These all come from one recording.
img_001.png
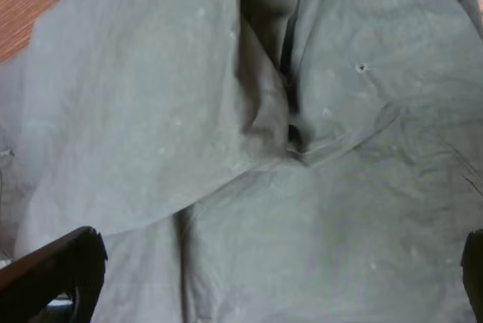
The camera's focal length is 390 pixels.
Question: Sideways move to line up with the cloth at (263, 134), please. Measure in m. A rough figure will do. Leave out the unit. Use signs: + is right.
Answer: -0.01

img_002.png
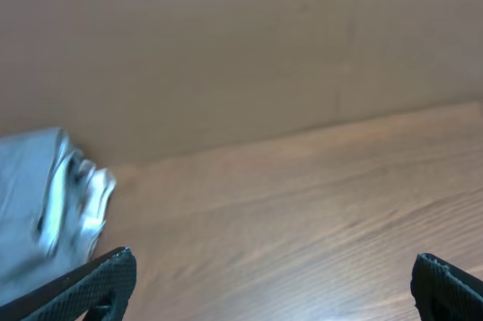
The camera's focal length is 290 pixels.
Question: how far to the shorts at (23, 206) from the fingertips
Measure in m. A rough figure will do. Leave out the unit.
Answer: 0.37

